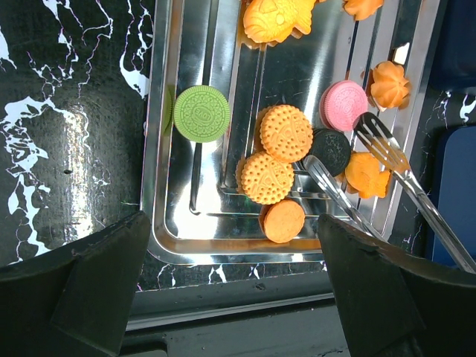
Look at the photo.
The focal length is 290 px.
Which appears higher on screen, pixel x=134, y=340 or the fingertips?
the fingertips
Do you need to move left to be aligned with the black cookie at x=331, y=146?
no
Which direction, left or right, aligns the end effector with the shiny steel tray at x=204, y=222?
left
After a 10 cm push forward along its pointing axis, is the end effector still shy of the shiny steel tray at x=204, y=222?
no
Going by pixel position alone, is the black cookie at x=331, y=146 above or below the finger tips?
above
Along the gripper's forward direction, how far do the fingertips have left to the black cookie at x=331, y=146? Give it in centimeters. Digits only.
11.1
